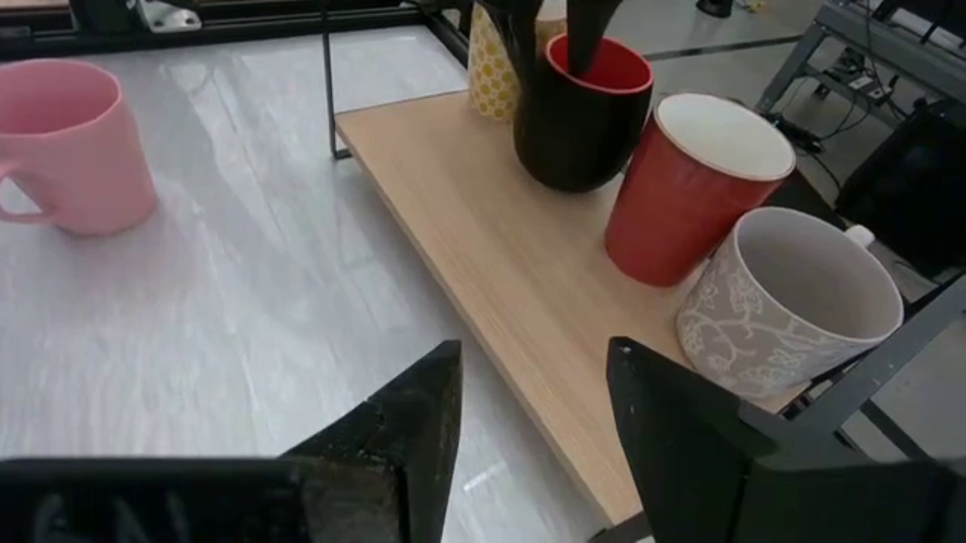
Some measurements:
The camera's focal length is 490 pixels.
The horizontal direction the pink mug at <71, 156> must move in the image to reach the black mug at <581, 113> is right.
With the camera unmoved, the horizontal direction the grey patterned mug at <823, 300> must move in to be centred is left.
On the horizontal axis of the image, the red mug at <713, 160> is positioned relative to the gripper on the right.
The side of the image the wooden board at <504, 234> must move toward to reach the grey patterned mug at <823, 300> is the right.
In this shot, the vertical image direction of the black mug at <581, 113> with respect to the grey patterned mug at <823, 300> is up.
